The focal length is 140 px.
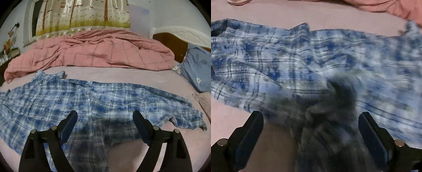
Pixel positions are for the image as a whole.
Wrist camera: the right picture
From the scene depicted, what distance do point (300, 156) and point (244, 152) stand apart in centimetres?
7.8

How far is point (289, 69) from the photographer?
0.649 ft

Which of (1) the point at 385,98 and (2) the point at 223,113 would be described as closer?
(2) the point at 223,113

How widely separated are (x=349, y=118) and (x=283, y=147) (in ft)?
0.27

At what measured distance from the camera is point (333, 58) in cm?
22.9

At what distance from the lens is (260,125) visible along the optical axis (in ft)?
0.34

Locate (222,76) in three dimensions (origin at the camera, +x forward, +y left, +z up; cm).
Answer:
(17.6, 13.7, 1.2)

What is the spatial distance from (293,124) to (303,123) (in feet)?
0.04

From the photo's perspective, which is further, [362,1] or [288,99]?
[362,1]

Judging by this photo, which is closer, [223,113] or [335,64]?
[223,113]

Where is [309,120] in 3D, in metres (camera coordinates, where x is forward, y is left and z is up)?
(0.162, 0.008, -0.039)

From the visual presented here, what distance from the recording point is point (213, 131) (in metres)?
0.13

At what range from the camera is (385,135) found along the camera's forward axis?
83 millimetres

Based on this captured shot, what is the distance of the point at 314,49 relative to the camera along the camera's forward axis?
0.781ft

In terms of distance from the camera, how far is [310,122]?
160 mm

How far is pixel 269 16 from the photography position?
1.075ft

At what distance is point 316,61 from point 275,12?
0.24m
